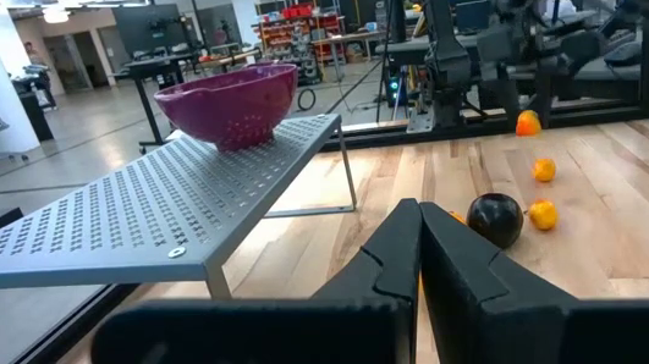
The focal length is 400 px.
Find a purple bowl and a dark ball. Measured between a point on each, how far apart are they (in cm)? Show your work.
Purple bowl: at (227, 108), depth ≈ 38.7 cm
Dark ball: at (494, 218), depth ≈ 40.2 cm
Difference in the image plane ≈ 28.7 cm
Depth difference = 40.2 - 38.7 = 1.5 cm
Straight-line distance = √(difference in the image plane² + depth difference²) = √(28.7² + 1.5²) = 28.7 cm
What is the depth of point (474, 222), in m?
0.42
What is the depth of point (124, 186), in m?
0.36
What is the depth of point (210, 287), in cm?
22.9
